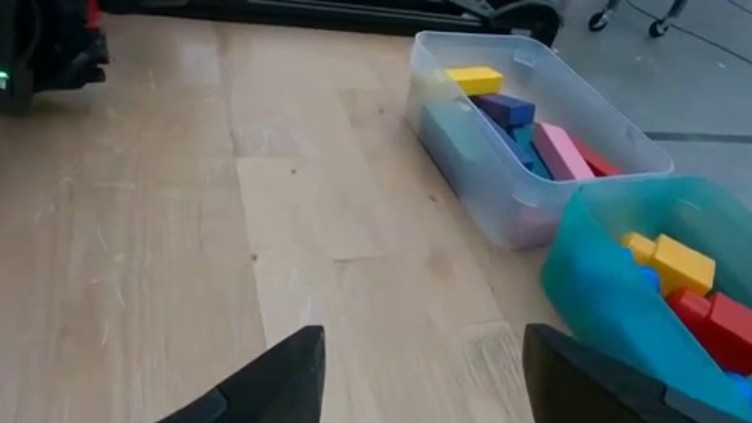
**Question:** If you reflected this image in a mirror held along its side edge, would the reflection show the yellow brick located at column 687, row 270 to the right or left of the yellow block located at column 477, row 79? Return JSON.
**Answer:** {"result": "left"}

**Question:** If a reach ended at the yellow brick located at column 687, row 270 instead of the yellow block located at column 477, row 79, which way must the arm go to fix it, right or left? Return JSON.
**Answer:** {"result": "left"}

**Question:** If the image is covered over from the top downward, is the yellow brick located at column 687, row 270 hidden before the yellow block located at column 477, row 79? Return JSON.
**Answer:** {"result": "no"}

